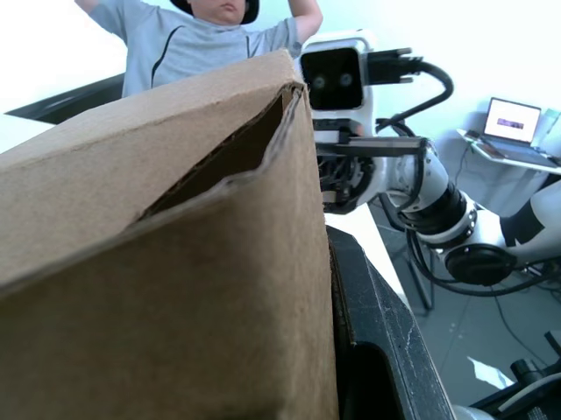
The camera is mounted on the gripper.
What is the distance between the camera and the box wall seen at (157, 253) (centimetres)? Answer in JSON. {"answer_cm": 4.7}
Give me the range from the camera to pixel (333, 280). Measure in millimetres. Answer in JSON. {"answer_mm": 69}
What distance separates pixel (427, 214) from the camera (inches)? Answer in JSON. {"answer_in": 13.5}
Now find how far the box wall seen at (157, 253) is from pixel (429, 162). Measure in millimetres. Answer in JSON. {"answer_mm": 313}
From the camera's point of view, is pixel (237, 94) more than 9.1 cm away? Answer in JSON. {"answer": false}
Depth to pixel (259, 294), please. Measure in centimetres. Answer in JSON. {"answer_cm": 4.7}
